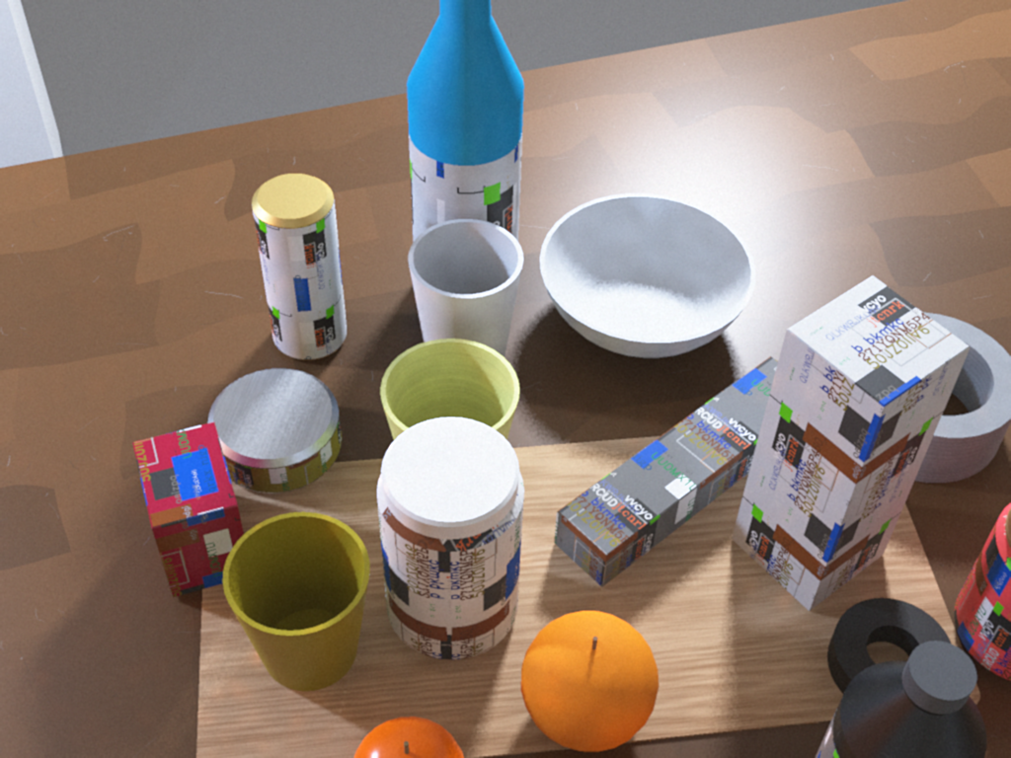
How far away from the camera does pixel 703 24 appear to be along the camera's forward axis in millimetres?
2552

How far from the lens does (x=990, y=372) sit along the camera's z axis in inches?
34.93

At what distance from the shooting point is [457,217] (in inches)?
35.16

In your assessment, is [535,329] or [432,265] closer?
[432,265]

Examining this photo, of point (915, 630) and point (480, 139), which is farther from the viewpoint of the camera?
point (480, 139)

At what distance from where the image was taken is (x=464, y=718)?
76.2cm

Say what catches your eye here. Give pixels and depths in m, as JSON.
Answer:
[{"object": "bowl", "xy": [647, 273], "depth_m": 1.004}, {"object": "box", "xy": [666, 481], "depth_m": 0.834}]

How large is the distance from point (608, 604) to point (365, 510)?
0.553ft

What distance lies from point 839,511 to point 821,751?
0.136 meters

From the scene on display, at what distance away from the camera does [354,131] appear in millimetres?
1119

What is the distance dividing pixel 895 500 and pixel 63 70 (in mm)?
2027

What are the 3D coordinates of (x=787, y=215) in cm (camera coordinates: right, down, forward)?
(22.6, -13.1, 106.0)

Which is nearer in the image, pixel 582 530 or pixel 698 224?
pixel 582 530

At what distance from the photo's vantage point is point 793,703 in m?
0.773

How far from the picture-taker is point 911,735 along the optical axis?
1.988 ft

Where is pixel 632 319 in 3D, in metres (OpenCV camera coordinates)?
(0.093, -0.044, 0.974)

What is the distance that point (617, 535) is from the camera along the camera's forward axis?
806 millimetres

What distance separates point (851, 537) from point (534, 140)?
485mm
